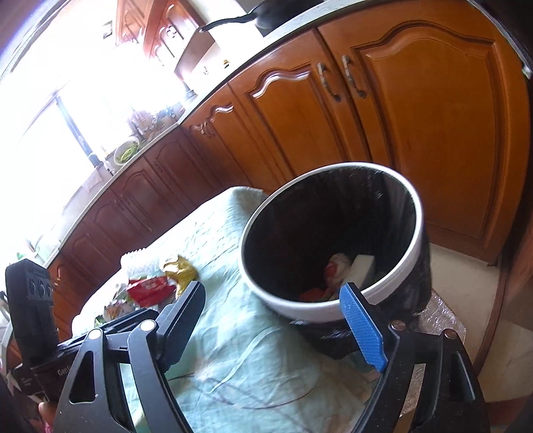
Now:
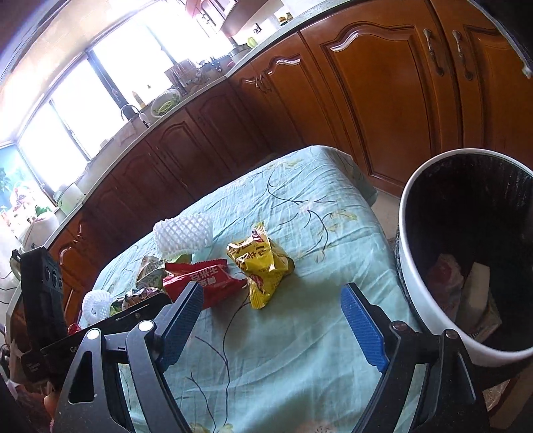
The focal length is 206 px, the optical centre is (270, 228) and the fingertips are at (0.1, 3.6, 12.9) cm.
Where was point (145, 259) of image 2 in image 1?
[117, 284]
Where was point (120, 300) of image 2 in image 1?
[103, 314]
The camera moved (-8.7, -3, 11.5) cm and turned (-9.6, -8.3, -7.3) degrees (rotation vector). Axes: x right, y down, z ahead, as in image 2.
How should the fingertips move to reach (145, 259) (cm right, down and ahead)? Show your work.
In image 1: (117, 284)
Lens distortion: too large to triangulate
Depth ~ 28.9 cm
Right of the camera ~ -20.5 cm
Down from the camera ~ 5.1 cm
From the fingertips = (right, down, depth) - fingertips = (-20.5, 5.1, 28.9) - (0.1, 3.6, 12.9) = (-20.6, 1.5, 16.0) cm
Is that point where the fingertips would close? no
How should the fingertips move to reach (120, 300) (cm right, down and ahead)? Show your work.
In image 1: (103, 314)
Lens distortion: too large to triangulate
Depth ~ 22.9 cm
Right of the camera ~ -22.2 cm
Down from the camera ~ 10.5 cm
From the fingertips = (right, down, depth) - fingertips = (-22.2, 10.5, 22.9) - (0.1, 3.6, 12.9) = (-22.3, 6.9, 10.0) cm
Is that point where the fingertips would close? no
